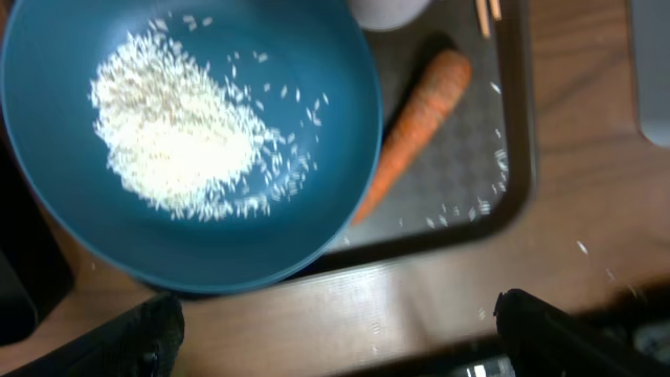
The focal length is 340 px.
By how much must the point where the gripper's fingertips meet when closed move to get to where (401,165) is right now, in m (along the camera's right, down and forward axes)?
(0.042, -0.049, 0.125)

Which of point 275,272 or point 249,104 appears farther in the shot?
point 249,104

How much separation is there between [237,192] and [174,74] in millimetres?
86

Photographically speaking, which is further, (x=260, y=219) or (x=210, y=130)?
(x=260, y=219)

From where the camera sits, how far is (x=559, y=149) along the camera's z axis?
0.243m

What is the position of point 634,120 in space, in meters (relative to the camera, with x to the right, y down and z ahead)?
(0.212, -0.049, 0.240)

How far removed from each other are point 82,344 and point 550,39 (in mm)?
280

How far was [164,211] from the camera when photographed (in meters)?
0.237

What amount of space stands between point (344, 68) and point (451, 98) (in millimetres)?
66

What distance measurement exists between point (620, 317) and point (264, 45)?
1.133 feet

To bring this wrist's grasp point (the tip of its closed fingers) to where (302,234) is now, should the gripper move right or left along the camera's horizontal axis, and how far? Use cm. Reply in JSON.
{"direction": "left", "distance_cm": 2.2}

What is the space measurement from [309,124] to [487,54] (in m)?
0.126

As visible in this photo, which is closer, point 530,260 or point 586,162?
point 586,162

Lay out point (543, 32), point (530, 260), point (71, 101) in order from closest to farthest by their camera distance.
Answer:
1. point (71, 101)
2. point (543, 32)
3. point (530, 260)

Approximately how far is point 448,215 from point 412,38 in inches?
4.96

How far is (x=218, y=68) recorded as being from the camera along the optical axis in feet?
0.720

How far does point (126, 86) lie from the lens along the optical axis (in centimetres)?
21.3

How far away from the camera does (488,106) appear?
23.1 centimetres

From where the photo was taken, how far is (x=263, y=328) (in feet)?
0.908

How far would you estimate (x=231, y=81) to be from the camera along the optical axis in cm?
22.2

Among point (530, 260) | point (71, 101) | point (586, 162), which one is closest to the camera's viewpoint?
point (71, 101)

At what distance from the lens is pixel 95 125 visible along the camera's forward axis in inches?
8.41

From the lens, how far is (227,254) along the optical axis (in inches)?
9.17

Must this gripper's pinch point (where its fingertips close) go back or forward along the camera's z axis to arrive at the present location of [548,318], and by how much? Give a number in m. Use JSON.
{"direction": "back", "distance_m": 0.022}

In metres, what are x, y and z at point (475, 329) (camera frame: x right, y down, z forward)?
(0.116, 0.118, 0.283)

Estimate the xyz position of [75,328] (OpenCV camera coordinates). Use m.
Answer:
(-0.212, 0.113, 0.272)

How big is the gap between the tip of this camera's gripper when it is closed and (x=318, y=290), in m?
0.180
